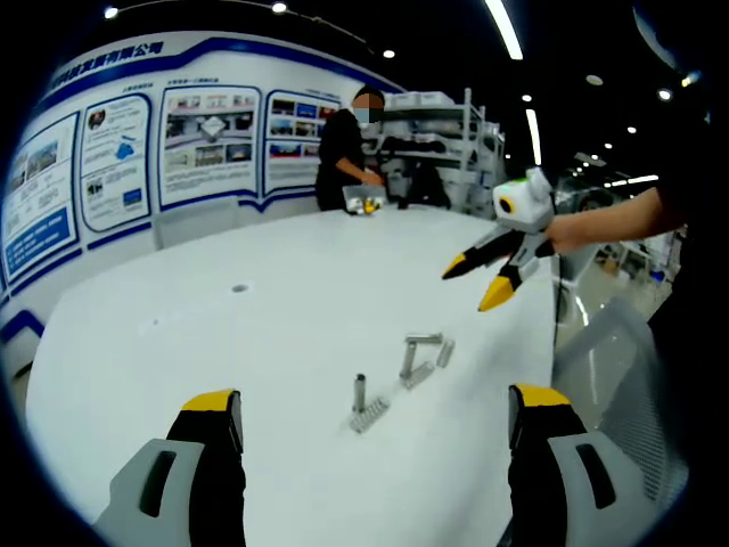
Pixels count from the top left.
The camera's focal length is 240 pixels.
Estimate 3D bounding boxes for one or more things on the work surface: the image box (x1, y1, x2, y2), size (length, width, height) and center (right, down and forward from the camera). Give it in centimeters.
metal cylinder: [352, 374, 366, 413]; [1.0, 0.9, 5.6]; [-0.7, 13.3, 23.6] cm

